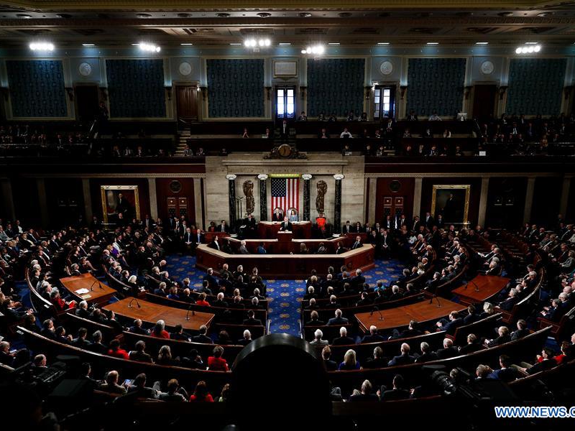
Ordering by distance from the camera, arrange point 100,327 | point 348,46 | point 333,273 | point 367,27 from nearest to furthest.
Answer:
point 100,327, point 333,273, point 367,27, point 348,46

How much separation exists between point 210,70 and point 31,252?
13.3 meters

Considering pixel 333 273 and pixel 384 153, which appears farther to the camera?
pixel 384 153

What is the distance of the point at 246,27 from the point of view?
17161 mm

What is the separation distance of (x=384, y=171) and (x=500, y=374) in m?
13.3

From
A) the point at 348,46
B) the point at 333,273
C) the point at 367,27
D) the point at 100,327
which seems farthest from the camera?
the point at 348,46

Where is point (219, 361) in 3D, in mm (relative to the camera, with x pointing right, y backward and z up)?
(-1109, -6636, -2388)

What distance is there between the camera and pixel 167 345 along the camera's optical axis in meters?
7.14

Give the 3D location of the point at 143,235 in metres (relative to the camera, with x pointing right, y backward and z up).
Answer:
(-5.84, -16.46, -0.80)

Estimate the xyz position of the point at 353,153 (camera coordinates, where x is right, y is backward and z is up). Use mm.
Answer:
(3004, -18429, 2809)

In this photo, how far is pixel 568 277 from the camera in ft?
36.1

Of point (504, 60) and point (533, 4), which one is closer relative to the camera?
point (533, 4)

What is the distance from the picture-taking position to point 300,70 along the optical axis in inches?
865

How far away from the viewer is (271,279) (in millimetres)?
13941

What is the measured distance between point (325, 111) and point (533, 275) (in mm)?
14913

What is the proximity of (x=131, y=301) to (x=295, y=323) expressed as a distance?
13.2 feet

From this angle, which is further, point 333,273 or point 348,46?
point 348,46

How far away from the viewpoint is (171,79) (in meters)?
22.2

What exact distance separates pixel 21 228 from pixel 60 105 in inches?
316

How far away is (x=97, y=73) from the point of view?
2215cm

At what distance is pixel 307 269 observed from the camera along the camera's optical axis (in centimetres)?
1404

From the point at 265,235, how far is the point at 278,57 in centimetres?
1050

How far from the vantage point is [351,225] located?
18.1 meters
